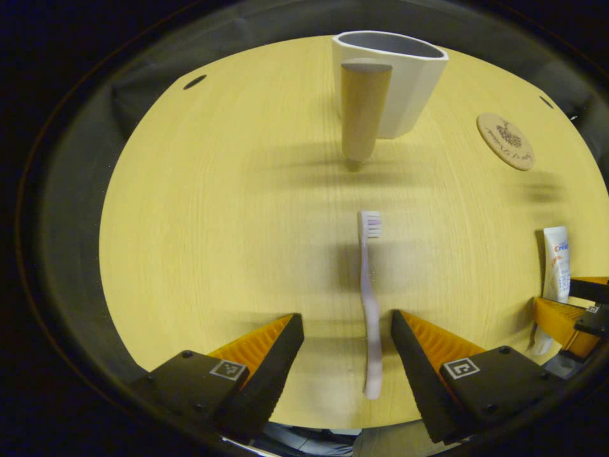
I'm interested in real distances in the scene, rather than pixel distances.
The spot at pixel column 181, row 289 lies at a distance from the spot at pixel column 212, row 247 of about 5.9 centimeters.
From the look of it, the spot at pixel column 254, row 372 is 7.1 centimeters from the camera.
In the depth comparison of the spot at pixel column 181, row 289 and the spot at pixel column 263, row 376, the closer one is the spot at pixel column 263, row 376.
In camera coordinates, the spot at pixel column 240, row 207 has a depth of 15.8 centimeters.
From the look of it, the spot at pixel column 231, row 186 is 16.5 centimeters from the camera.
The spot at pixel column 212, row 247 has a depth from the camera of 15.6 centimeters.
